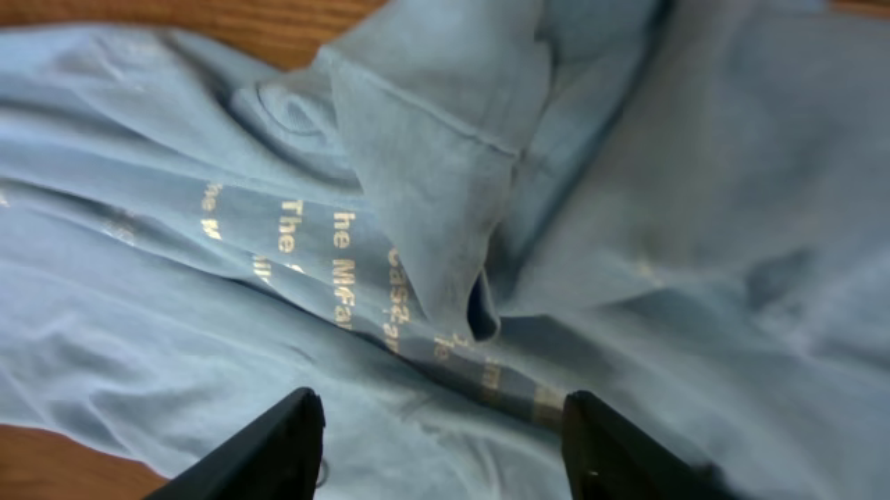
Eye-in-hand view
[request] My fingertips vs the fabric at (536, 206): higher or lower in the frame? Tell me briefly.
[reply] The fingertips are lower in the frame.
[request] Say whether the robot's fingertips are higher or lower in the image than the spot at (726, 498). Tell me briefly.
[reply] The robot's fingertips are higher in the image.
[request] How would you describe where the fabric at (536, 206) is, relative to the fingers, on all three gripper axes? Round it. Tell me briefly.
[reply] Roughly 3 cm to the right, 3 cm up and 5 cm forward.
